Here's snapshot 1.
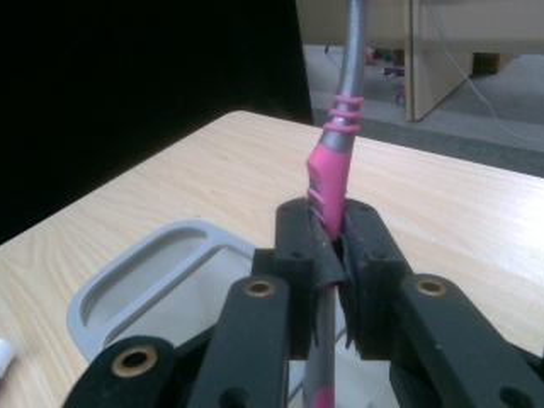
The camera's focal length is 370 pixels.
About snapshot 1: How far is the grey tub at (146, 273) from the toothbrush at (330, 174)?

13.5 cm

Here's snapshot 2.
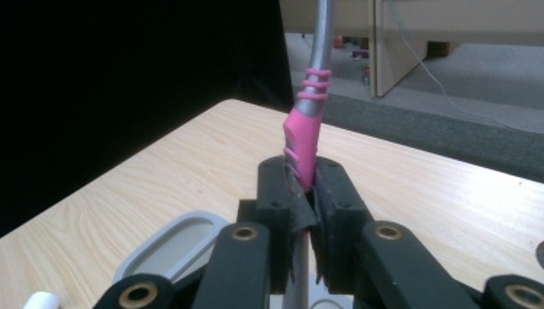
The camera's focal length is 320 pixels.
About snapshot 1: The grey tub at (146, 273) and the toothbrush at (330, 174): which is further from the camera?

The grey tub

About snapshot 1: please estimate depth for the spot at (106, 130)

77.1 cm

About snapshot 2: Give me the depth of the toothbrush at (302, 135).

9.2 cm

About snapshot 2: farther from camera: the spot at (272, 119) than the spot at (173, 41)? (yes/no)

No

